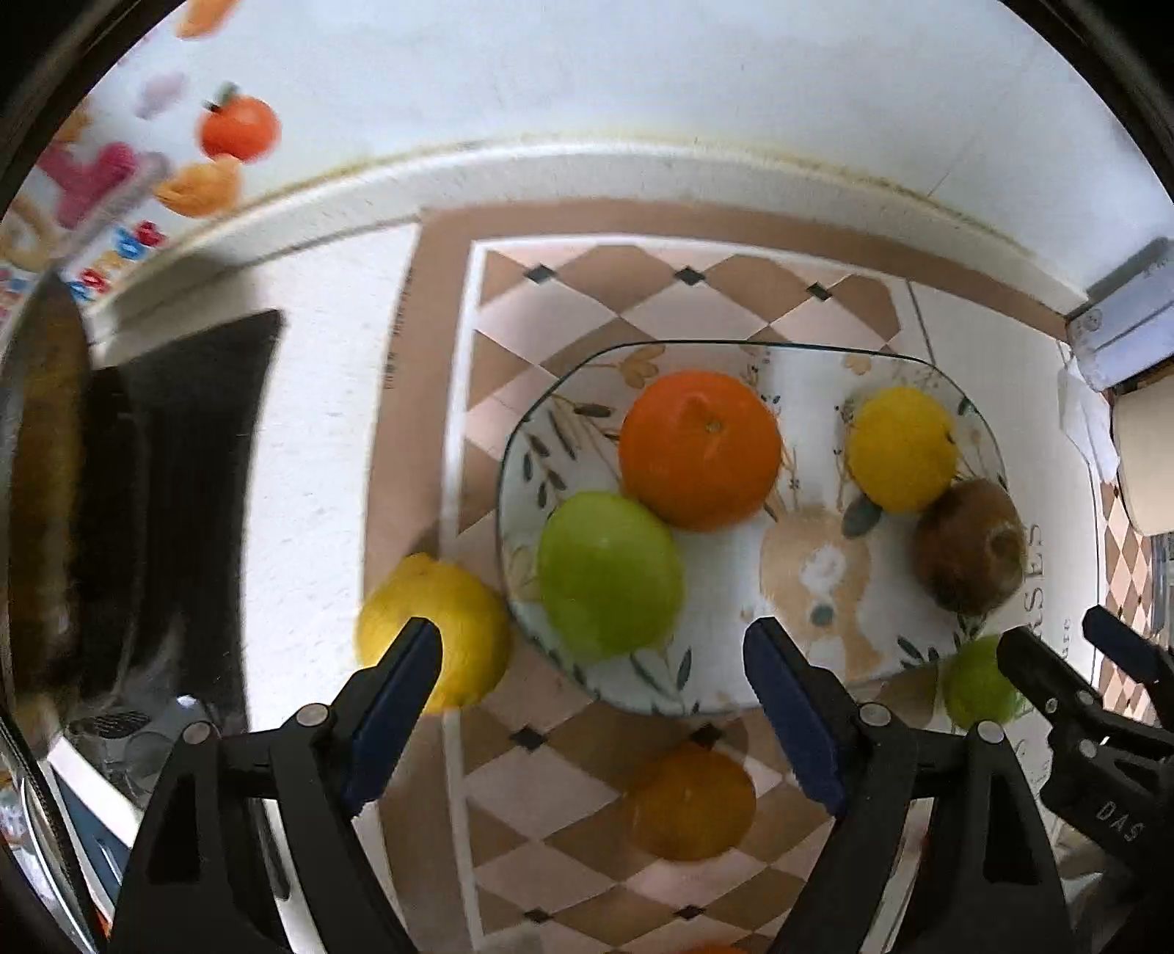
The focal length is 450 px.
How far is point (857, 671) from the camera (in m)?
0.17
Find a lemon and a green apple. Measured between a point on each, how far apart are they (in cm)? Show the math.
Lemon: at (466, 621), depth ≈ 14.7 cm
Green apple: at (608, 573), depth ≈ 14.5 cm
Offset in the image plane ≈ 5.2 cm
Depth offset = 14.7 - 14.5 = 0.2 cm
Straight-line distance = √(offset in the image plane² + depth offset²) = √(5.2² + 0.2²) = 5.2 cm
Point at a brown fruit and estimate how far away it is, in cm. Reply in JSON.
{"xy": [968, 547], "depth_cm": 14.2}
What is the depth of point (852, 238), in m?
0.23
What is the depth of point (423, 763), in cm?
18.4
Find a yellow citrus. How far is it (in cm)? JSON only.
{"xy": [902, 448], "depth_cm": 15.5}
